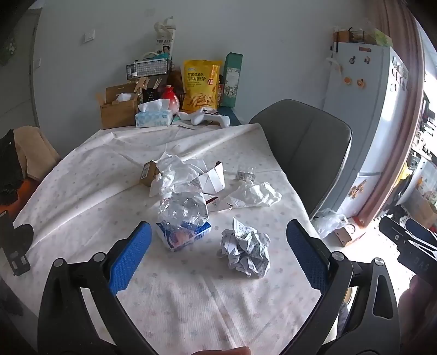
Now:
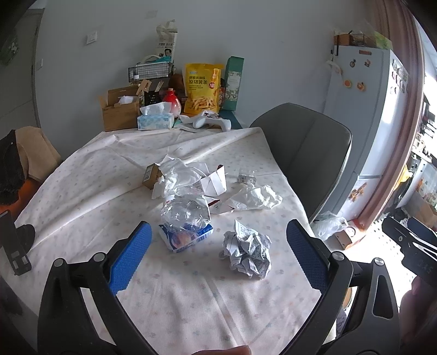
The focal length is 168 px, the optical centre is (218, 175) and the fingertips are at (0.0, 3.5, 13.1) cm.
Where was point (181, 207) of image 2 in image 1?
[178, 205]
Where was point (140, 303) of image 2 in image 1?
[138, 302]
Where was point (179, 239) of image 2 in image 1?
[176, 237]
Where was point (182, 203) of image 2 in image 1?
[179, 200]
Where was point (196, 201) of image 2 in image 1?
[193, 198]
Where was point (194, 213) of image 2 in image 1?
[191, 211]
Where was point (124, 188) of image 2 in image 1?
[121, 186]
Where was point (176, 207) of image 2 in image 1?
[173, 205]
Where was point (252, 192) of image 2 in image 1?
[251, 189]
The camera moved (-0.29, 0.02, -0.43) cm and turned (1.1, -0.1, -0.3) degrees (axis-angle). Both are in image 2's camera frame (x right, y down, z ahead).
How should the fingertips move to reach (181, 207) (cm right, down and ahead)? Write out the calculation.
In image 1: (178, 205)
Lens distortion: small
With the camera's turn undone = (178, 205) rotated by (-1.1, 0.1, 0.3) degrees = (178, 208)
Parallax in x = 178 - 181 = -3 px, too small to triangulate
Estimated depth ~ 24.9 cm
Right of the camera ~ -5.6 cm
Down from the camera ~ 5.0 cm
Offset = (right, down, depth) - fingertips = (-5.6, 5.0, 24.9) - (0.0, 3.5, 13.1) = (-5.6, 1.5, 11.8) cm
Between the fingers? no
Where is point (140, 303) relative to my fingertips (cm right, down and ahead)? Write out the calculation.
In image 1: (138, 302)
Lens distortion: too large to triangulate
Estimated depth ~ 15.0 cm
Right of the camera ~ -9.8 cm
Down from the camera ~ 16.3 cm
Offset = (right, down, depth) - fingertips = (-9.8, 16.3, 15.0) - (0.0, 3.5, 13.1) = (-9.8, 12.8, 1.9) cm
Between the fingers? no
